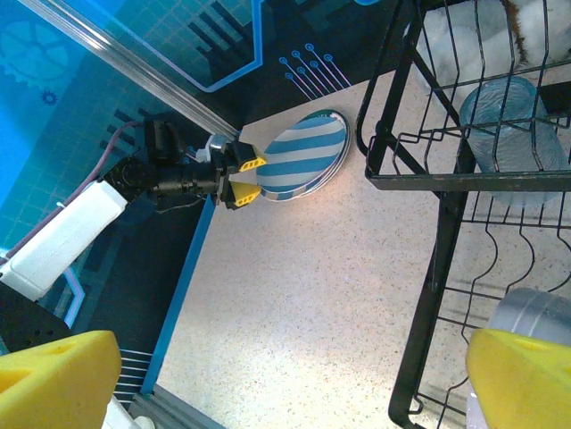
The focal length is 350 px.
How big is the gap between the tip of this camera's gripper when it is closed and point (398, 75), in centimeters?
29.0

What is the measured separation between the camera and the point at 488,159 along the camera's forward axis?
34.6 centimetres

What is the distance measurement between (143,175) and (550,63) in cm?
58.9

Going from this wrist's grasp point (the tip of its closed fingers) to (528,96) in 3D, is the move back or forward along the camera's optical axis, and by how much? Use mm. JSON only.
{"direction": "forward", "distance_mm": 208}

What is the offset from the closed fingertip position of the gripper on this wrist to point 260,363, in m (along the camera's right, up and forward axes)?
(-0.047, -0.219, 0.515)

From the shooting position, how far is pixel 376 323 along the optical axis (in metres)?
0.494

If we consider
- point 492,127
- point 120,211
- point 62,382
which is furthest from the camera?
point 120,211

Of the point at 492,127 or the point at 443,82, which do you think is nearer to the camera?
the point at 492,127

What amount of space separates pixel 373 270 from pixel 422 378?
0.162 metres

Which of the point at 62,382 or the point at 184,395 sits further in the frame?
the point at 184,395

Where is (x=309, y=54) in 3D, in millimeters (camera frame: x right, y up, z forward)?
(45, 330, 701)

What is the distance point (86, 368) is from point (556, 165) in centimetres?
44.1

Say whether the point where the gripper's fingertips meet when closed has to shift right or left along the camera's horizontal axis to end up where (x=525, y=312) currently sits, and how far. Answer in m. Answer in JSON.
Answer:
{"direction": "right", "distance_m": 0.177}

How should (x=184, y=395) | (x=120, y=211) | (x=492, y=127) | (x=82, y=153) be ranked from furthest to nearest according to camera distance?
1. (x=82, y=153)
2. (x=184, y=395)
3. (x=120, y=211)
4. (x=492, y=127)

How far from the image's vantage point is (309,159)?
69.4 centimetres

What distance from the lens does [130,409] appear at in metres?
0.817

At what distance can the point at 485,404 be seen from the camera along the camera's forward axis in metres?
0.086

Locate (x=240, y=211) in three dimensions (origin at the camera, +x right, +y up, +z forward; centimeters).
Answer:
(-11.2, 1.6, 84.3)

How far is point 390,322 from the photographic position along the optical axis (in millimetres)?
482

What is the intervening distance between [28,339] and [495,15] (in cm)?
70.7

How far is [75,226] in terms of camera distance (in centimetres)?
47.2

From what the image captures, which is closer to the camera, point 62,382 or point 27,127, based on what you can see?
point 62,382

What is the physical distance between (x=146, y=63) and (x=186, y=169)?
43.7cm

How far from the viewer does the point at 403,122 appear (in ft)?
2.000

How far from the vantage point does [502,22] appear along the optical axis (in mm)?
445

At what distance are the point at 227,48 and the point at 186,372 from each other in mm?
696

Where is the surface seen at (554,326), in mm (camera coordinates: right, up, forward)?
(188, -76, 243)
